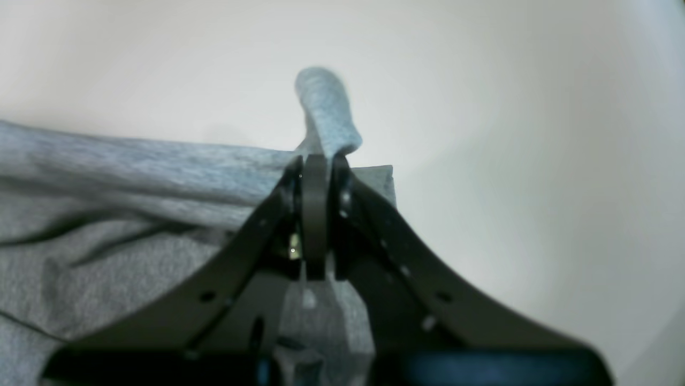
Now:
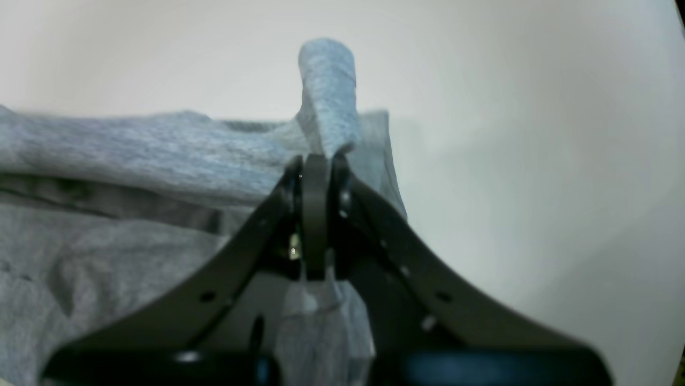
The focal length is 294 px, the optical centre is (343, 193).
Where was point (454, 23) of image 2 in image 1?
[464, 137]
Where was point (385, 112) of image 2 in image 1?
hidden
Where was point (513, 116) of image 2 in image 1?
[525, 238]
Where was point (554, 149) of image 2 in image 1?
[568, 274]
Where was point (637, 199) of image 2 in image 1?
[655, 329]
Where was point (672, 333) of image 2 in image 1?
out of view
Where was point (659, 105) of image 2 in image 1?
[679, 223]
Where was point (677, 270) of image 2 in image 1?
out of view
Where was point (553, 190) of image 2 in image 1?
[566, 321]
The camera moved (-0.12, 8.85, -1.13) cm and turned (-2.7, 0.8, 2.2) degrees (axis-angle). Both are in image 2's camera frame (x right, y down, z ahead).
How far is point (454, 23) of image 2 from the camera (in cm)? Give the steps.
Match in image 1: (464, 137)
Lens distortion: small
With the camera's turn undone = (464, 137) rotated by (2.7, -0.8, -2.2) degrees = (458, 118)
Parallax in y = 118 − 23 = 95 px
Pixels from centre = 118 − 193 = -75 px
Depth = (focal length × move down − pixels from centre × move ahead) / parallax = (294 × 8.85 − (-75) × (-1.13)) / 95 = (2601.9 − 84.75) / 95 = 2517.15 / 95 = 26.5 cm
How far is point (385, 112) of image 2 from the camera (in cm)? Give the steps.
Match in image 1: hidden, so can't triangulate
Depth ≈ 24.4 cm
